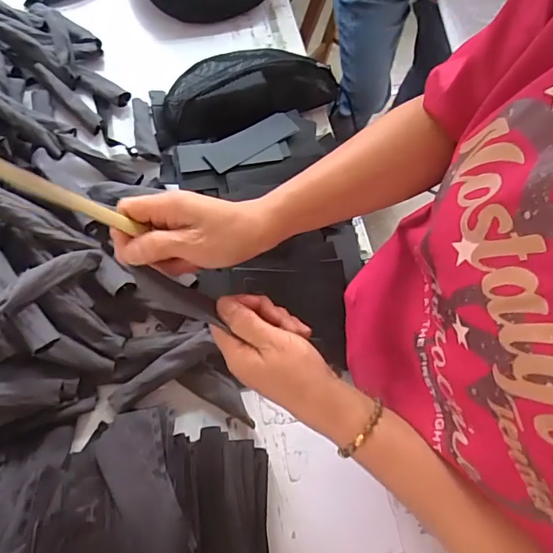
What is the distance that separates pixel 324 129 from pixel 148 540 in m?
0.614

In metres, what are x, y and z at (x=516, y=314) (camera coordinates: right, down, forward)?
(0.129, 0.018, 0.279)

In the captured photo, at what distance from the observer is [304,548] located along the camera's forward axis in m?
0.606

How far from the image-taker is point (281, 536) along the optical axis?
1.992 feet

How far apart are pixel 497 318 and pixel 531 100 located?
12.6 cm

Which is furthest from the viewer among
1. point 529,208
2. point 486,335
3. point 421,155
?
point 421,155

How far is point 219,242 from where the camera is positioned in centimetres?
37.1

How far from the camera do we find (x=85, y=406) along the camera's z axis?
598 mm

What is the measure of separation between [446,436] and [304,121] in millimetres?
517

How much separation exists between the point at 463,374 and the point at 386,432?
8.5cm

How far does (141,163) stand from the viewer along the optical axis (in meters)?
0.722

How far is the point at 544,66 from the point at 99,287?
20.69 inches

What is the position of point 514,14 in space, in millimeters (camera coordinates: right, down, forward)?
(157, -174, 307)

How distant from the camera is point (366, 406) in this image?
395 mm

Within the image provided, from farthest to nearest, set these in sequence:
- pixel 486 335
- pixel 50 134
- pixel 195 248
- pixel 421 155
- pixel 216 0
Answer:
pixel 216 0
pixel 50 134
pixel 421 155
pixel 195 248
pixel 486 335

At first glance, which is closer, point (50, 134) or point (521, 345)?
point (521, 345)

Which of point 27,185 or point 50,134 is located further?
point 50,134

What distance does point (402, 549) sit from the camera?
62.4 centimetres

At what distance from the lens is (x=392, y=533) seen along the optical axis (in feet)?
2.066

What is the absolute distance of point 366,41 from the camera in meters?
1.078

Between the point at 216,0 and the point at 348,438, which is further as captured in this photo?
the point at 216,0

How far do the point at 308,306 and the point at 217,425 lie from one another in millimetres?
190

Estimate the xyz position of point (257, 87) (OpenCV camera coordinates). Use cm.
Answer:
(-3.0, -30.4, 72.8)
